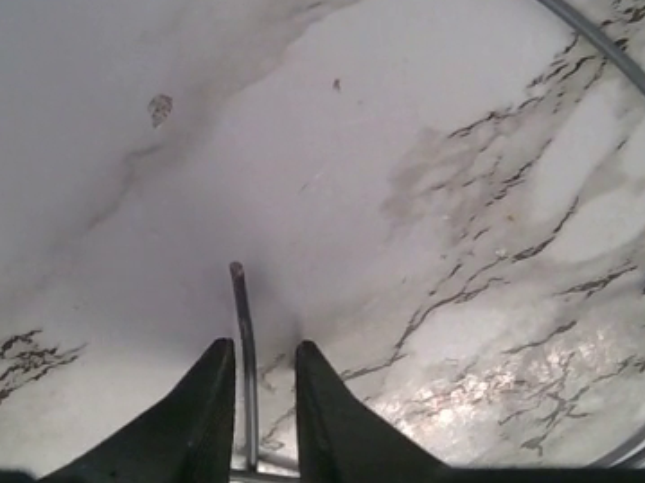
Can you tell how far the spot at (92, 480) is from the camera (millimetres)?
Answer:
I'd estimate 72 millimeters.
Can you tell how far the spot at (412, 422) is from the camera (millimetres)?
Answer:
I'd estimate 161 millimeters.
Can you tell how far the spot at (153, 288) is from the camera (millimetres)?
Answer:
I'd estimate 144 millimeters.
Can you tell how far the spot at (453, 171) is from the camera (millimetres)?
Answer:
I'd estimate 142 millimeters.
